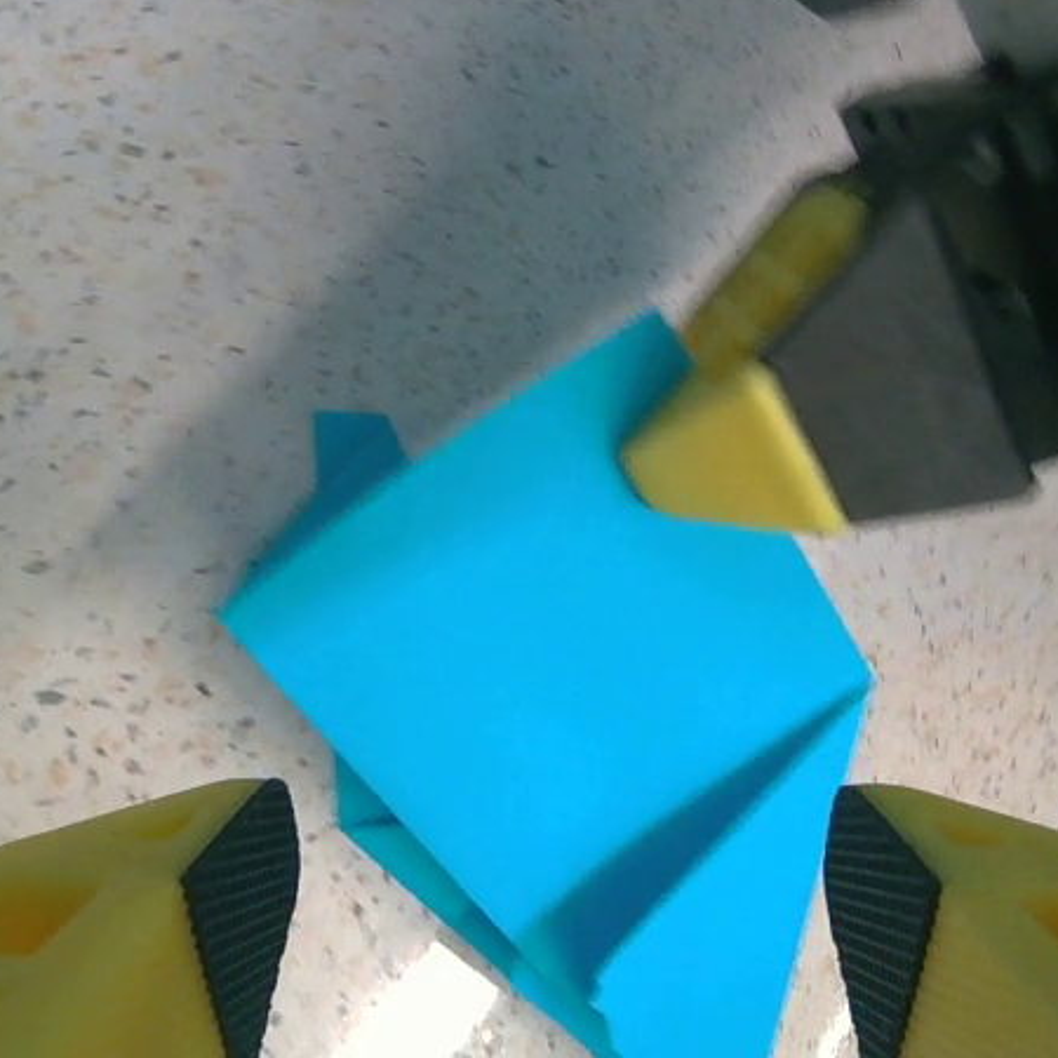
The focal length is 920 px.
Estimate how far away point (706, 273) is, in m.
0.292
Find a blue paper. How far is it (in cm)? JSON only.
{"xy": [586, 699], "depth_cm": 18.2}
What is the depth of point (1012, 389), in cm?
15.3
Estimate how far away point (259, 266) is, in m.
0.221
